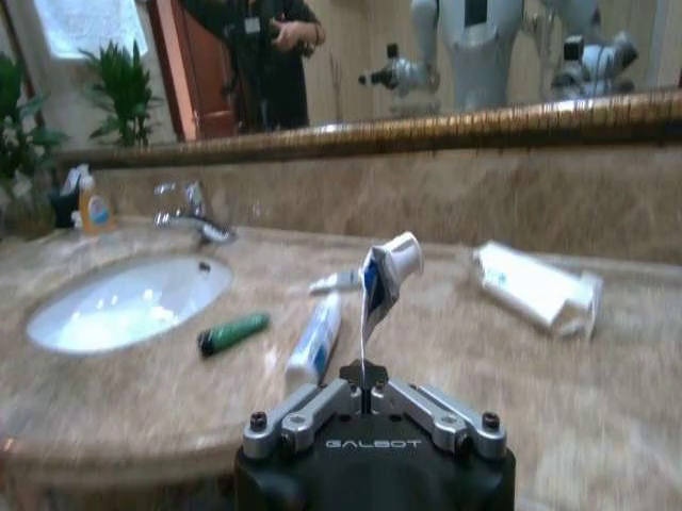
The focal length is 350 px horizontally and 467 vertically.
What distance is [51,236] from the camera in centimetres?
114.5

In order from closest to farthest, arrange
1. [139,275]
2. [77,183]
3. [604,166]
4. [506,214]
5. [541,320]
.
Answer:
1. [541,320]
2. [604,166]
3. [506,214]
4. [139,275]
5. [77,183]

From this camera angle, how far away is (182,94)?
252.1 centimetres

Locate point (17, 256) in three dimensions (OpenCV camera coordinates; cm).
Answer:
(-97.1, -1.5, 102.3)

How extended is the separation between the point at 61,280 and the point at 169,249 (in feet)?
0.775

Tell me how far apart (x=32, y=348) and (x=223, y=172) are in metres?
0.471

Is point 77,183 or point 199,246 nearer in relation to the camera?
point 199,246

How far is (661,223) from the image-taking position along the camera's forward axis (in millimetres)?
467

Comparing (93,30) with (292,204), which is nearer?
(292,204)

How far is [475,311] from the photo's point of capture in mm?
469

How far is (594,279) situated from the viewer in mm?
398

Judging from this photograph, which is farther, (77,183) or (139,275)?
(77,183)

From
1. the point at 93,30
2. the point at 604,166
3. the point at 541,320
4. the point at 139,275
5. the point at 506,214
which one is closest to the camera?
the point at 541,320

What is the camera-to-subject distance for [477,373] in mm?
377

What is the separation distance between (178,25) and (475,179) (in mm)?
2643

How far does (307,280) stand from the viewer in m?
0.616

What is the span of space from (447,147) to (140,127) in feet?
4.234

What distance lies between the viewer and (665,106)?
1.393 ft

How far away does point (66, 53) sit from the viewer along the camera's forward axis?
4.507 feet

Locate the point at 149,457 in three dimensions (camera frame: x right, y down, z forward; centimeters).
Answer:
(-20.1, 15.1, 35.6)

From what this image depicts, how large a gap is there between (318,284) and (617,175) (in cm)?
44.9

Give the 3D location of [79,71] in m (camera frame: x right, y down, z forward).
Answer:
(-1.084, -0.586, 1.408)

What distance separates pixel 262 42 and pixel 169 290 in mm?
1333
